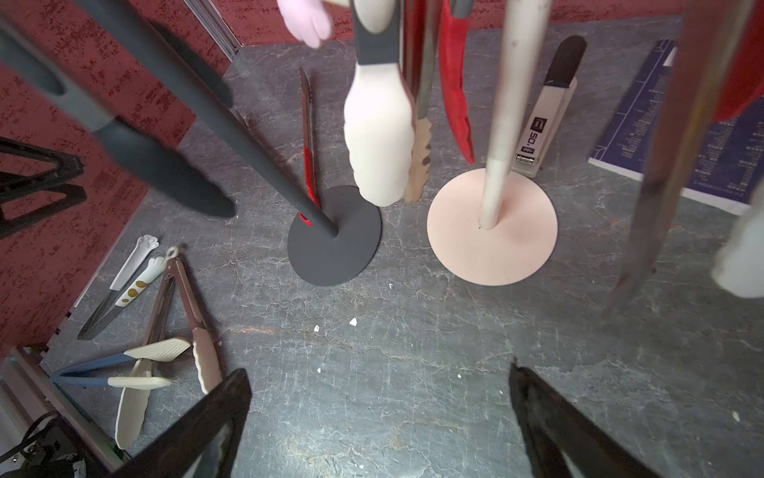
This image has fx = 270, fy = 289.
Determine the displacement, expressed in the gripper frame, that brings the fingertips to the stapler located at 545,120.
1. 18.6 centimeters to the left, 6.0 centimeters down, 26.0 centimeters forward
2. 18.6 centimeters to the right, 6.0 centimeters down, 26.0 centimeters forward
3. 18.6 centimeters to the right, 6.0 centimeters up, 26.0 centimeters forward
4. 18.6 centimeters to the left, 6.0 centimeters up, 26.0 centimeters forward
3
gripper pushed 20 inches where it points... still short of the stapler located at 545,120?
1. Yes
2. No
2
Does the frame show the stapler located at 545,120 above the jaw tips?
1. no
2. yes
2
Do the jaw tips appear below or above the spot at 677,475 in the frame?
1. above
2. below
1
